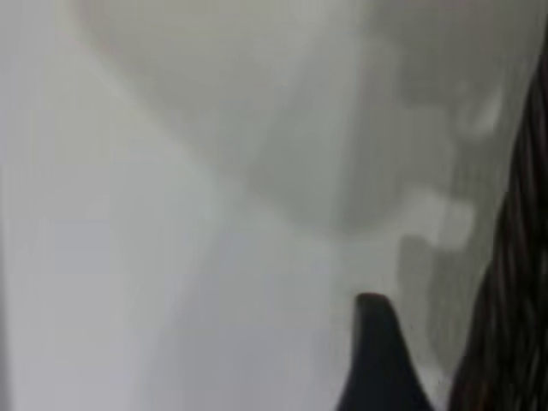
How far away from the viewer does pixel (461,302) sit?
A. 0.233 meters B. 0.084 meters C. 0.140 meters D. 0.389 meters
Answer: A
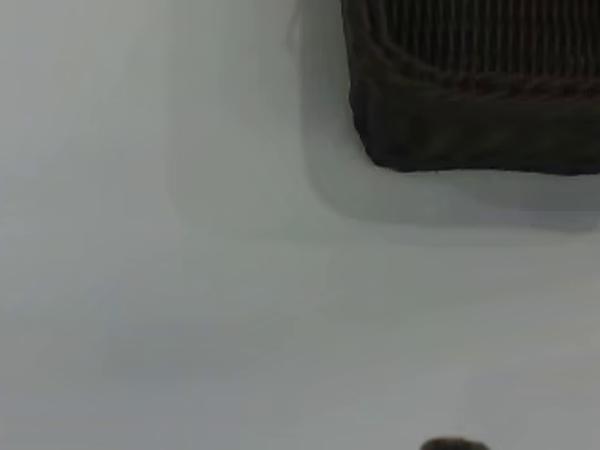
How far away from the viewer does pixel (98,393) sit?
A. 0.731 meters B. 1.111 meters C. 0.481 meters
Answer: C
